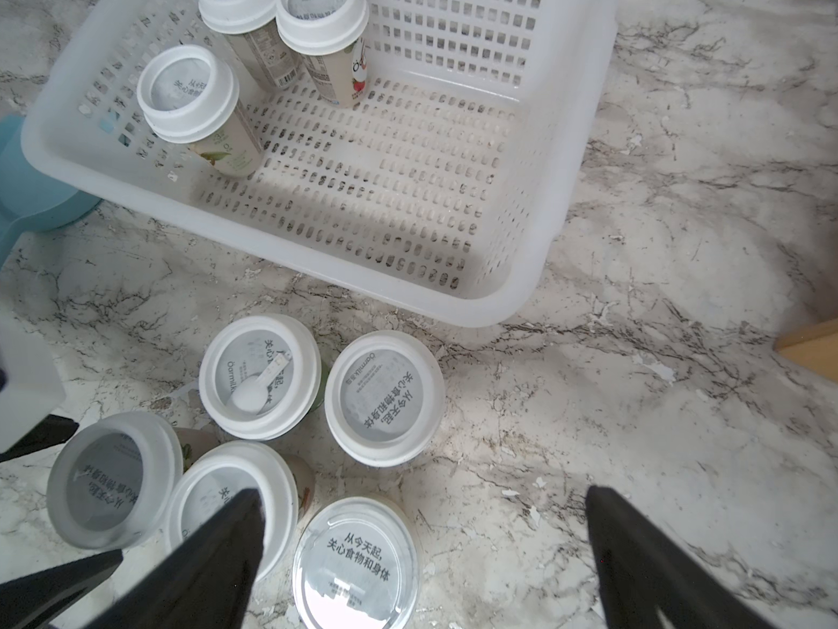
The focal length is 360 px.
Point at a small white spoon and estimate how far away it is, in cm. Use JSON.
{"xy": [250, 396], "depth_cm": 21.3}
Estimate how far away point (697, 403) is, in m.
0.261
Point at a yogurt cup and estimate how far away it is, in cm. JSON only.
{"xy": [193, 109], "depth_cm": 25.0}
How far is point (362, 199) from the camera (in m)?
0.319
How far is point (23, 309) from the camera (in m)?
0.320
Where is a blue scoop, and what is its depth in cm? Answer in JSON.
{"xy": [7, 194], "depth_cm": 34.7}
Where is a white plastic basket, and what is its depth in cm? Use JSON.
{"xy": [408, 196], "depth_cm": 31.7}
